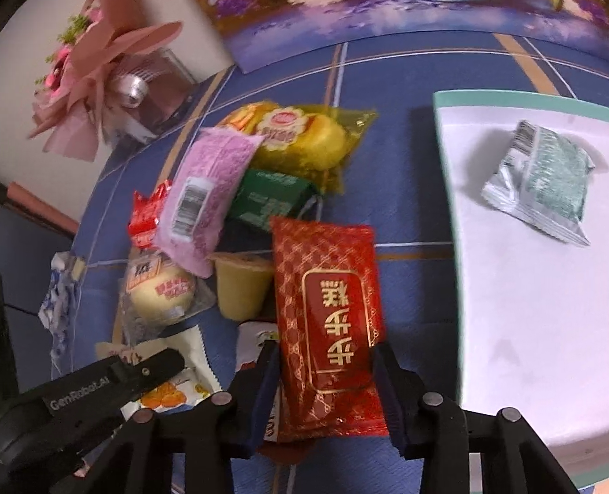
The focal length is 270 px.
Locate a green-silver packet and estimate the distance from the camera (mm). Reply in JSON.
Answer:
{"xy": [544, 178], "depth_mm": 94}

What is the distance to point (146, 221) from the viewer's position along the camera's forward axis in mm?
204

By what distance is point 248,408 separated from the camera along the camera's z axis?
0.071m

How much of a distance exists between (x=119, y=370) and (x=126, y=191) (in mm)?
388

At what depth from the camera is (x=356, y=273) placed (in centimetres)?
12.6

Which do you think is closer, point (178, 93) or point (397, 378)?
point (397, 378)

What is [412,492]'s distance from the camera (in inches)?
3.45

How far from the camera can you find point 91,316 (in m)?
0.293

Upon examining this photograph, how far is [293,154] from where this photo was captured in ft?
0.558

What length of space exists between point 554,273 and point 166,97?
0.519 metres

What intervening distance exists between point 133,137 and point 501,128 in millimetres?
470

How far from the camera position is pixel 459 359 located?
91mm

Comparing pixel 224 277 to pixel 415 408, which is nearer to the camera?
pixel 415 408

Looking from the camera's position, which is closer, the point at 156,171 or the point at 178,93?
the point at 156,171

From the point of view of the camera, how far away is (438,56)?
0.202m

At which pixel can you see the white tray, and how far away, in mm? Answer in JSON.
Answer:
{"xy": [539, 318], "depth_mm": 95}

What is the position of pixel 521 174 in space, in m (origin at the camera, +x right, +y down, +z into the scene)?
(0.109, -0.041, 0.102)

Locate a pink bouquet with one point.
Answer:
[94,81]

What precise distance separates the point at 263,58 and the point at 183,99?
0.547 ft

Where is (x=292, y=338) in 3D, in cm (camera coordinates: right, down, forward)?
(-0.5, 3.9, 11.0)
